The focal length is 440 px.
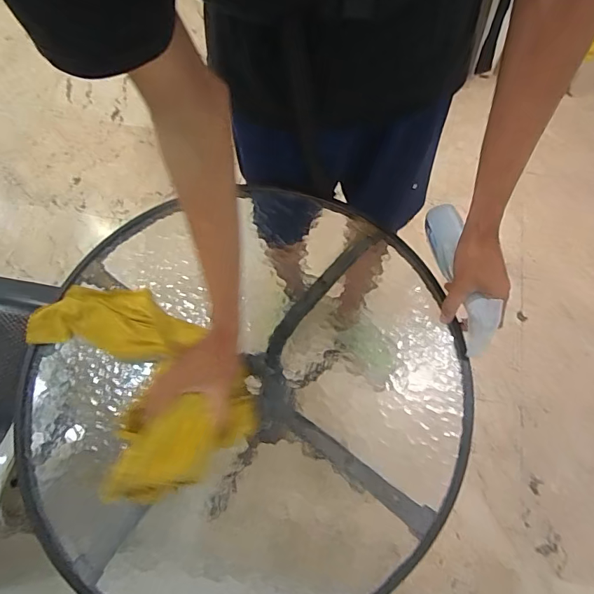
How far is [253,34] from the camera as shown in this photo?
0.40 meters

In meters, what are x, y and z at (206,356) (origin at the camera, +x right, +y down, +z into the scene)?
(-0.105, 0.069, 0.506)

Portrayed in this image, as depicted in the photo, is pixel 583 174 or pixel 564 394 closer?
pixel 564 394

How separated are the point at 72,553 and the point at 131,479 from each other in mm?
154

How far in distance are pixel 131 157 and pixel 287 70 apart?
1.25 metres

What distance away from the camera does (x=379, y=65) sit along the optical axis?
19.37 inches

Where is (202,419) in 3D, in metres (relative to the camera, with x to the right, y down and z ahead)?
(-0.103, 0.133, 0.473)

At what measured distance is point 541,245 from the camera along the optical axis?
1.39 meters

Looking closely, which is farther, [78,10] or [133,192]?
[133,192]

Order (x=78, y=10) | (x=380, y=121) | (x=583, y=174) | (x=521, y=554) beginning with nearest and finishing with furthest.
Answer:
1. (x=78, y=10)
2. (x=380, y=121)
3. (x=521, y=554)
4. (x=583, y=174)

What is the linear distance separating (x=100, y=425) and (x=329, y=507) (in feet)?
0.96

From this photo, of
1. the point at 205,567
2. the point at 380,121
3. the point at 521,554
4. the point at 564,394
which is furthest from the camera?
the point at 564,394

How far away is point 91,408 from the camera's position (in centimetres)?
55.3

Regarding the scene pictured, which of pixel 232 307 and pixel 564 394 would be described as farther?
pixel 564 394

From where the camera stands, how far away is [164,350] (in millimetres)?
549

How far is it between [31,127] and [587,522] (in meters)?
2.14

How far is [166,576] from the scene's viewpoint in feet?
1.58

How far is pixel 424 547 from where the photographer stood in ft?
1.60

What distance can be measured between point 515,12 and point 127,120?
1.50m

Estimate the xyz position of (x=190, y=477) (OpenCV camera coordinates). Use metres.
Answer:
(-0.110, 0.186, 0.450)

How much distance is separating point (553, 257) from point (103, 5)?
1431 mm

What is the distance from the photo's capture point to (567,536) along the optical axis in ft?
3.51

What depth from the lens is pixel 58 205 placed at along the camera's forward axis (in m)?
1.49
